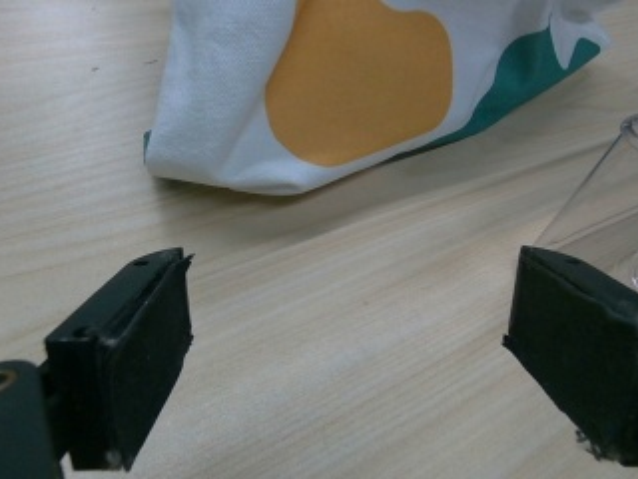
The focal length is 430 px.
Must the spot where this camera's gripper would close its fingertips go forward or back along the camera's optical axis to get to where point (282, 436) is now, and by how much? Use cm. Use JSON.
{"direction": "forward", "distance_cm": 2.9}

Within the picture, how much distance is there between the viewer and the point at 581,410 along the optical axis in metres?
0.076

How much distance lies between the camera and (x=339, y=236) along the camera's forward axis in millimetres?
204

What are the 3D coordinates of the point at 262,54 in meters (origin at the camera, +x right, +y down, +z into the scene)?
(-0.021, -0.069, 0.161)

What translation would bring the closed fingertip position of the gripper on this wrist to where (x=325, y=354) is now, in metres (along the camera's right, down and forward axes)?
(-0.007, 0.036, 0.050)

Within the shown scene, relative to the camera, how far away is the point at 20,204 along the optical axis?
0.188 m

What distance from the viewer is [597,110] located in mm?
319

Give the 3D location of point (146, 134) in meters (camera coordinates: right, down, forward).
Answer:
(-0.088, -0.053, 0.219)

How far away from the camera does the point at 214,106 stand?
165mm

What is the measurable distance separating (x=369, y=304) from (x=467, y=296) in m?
0.046

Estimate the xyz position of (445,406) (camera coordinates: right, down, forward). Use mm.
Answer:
(46, 61, 158)

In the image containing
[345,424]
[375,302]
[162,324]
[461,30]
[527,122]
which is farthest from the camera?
[527,122]

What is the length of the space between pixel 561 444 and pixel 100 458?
0.155m

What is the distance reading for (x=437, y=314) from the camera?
0.183 meters

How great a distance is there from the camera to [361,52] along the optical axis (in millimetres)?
190

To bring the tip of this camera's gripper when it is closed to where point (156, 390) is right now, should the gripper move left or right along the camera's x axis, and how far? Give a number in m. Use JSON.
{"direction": "left", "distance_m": 0.039}

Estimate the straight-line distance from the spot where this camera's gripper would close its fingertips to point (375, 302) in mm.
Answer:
73

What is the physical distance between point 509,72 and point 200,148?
177mm

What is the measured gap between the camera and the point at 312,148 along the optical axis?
0.196 m

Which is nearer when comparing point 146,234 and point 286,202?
point 146,234

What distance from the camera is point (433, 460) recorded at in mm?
145

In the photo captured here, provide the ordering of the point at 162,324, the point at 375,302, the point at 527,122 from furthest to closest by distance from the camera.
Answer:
the point at 527,122 → the point at 375,302 → the point at 162,324

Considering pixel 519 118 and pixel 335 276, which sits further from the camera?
pixel 519 118

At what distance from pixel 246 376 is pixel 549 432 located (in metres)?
0.112

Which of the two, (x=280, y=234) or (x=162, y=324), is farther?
(x=280, y=234)

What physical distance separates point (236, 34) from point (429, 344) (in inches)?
5.46

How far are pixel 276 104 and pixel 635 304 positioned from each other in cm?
14.7
